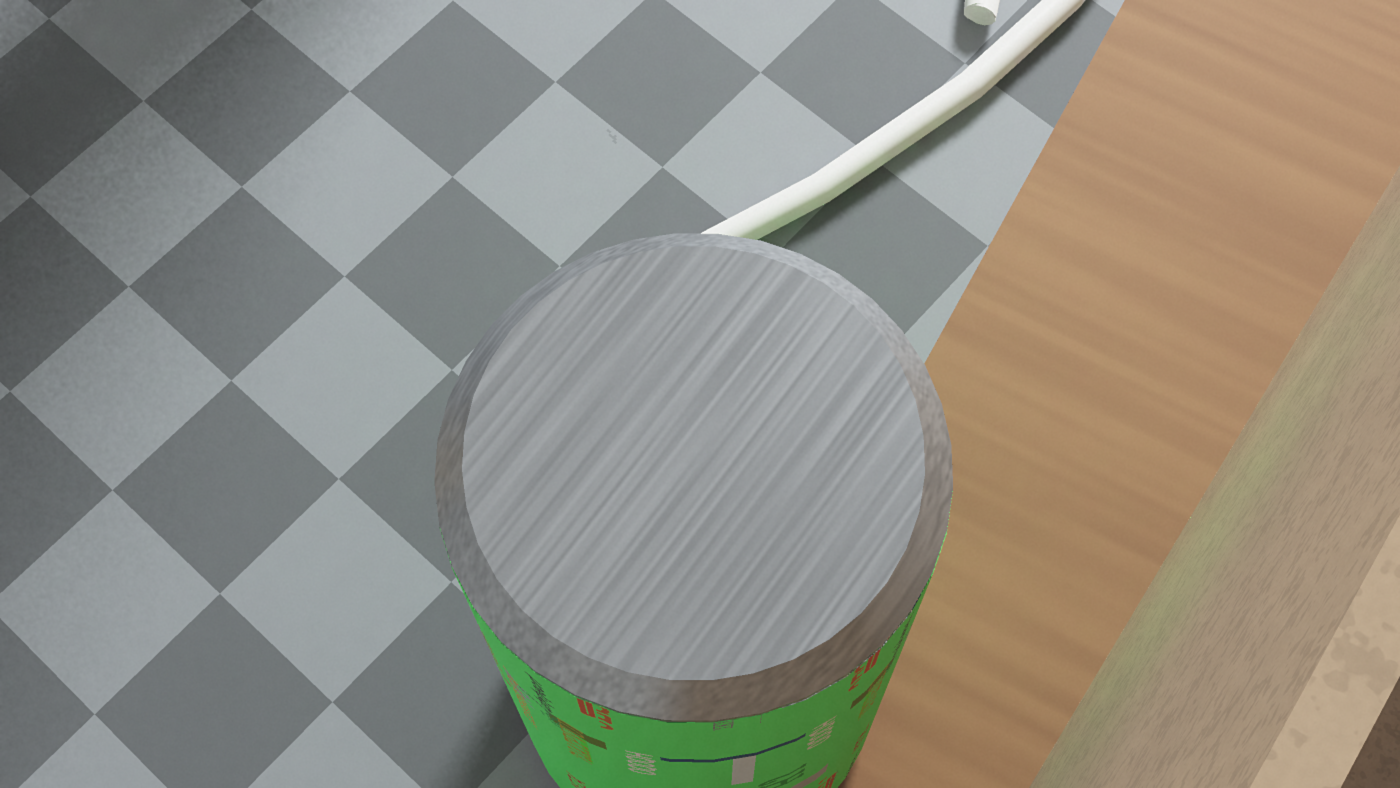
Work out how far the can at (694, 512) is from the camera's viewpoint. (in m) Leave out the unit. 0.220
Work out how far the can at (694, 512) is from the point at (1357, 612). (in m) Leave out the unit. 0.114
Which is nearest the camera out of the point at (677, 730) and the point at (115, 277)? point at (677, 730)
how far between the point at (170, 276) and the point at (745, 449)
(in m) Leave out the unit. 0.188
